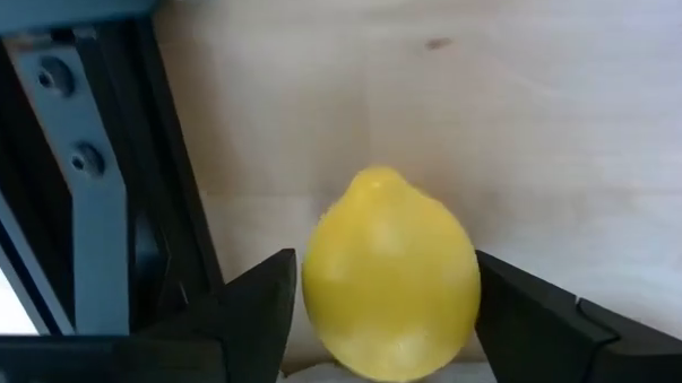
1. Judge whether the point @ column 79, row 196 lies more than 20 centimetres away from the camera. True or false?
False.
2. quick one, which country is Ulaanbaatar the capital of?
Mongolia
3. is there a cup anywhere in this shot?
No, no cup
4. In this picture, how far from the camera is the point at column 551, row 25 (centimeters)?
8.7
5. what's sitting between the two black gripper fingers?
A lemon
6. What's the straight distance from the point @ column 79, row 196 over to the point at column 495, row 280 (centimeters)?
10.0
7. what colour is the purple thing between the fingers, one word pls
Yellow
